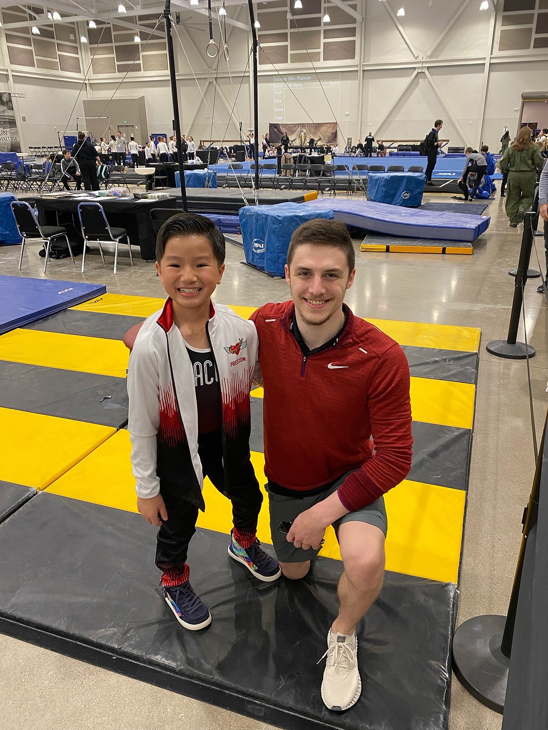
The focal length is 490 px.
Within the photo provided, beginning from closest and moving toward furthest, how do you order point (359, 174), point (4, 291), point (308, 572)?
point (308, 572), point (4, 291), point (359, 174)

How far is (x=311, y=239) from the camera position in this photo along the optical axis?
4.77 feet

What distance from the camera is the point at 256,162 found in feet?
28.9

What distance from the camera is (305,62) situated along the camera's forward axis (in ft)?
76.3

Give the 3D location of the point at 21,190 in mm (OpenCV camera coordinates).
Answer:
(-8843, -6133, 17312)

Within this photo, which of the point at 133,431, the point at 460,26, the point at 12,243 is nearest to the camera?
the point at 133,431

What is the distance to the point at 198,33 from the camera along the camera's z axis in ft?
80.3

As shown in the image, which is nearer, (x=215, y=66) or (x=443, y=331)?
(x=443, y=331)

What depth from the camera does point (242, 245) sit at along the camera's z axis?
8.68 metres

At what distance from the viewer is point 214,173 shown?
1262 centimetres

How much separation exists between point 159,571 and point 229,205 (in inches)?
332

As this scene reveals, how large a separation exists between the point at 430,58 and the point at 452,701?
82.4 ft

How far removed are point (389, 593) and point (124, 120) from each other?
98.8 ft

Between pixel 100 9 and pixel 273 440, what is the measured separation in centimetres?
2621

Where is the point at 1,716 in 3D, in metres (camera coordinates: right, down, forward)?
(-0.88, 1.13, 1.59)

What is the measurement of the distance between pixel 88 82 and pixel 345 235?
32.2m

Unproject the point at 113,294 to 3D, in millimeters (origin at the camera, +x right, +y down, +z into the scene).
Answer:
(-1935, -853, 5938)

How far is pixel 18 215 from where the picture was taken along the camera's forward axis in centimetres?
701

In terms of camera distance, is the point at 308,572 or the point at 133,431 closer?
the point at 133,431

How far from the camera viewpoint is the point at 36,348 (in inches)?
169

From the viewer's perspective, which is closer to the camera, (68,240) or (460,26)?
(68,240)

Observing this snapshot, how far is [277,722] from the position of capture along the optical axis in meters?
1.54

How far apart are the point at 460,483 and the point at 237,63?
87.9 feet
